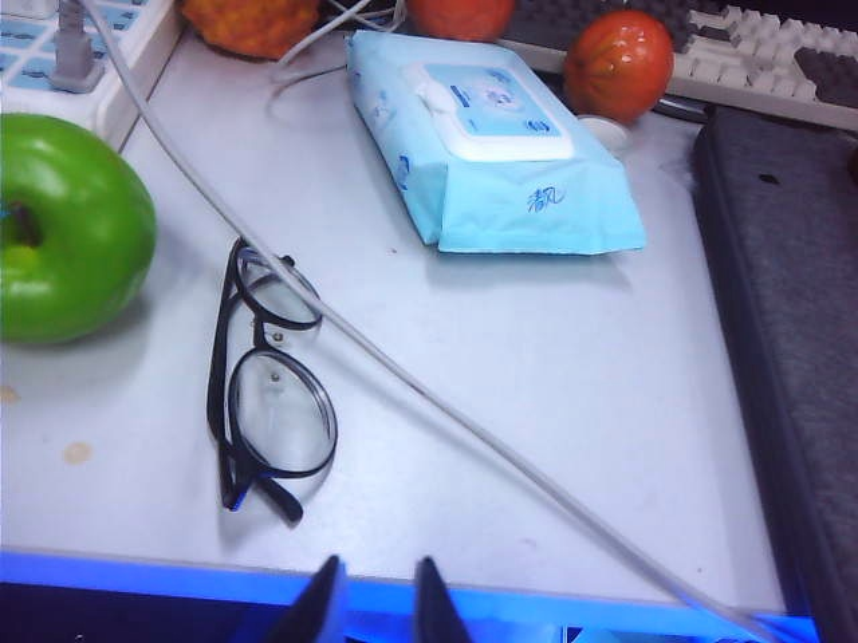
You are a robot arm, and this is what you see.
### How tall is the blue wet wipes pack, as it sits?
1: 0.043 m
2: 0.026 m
1

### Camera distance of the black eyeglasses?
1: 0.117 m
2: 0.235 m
2

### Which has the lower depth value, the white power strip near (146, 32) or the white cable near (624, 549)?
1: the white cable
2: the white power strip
1

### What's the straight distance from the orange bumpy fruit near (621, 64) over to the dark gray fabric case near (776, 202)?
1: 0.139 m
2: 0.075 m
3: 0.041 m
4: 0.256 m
1

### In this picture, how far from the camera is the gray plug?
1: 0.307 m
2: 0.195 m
1

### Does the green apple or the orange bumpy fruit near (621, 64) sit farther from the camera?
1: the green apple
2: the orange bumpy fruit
2

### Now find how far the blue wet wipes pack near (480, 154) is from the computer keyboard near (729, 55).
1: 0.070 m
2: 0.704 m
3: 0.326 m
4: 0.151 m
3

